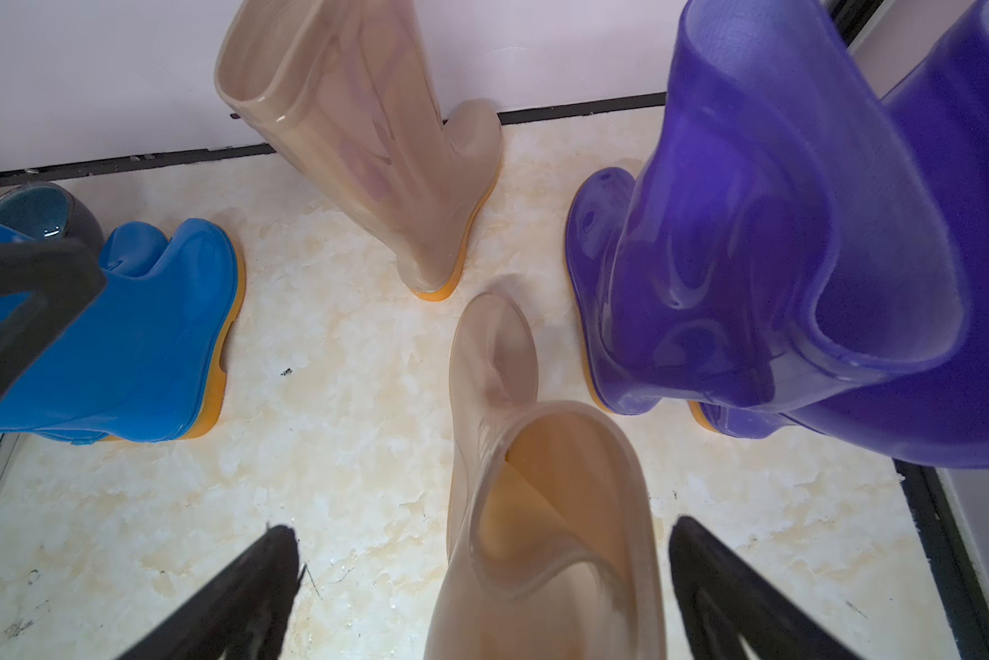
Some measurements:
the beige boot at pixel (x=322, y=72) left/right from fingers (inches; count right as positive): -3.3
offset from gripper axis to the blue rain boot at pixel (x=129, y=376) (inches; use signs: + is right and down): -12.0, 3.7
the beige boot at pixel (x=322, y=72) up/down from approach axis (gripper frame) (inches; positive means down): -4.3
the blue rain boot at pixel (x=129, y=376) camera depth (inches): 12.8
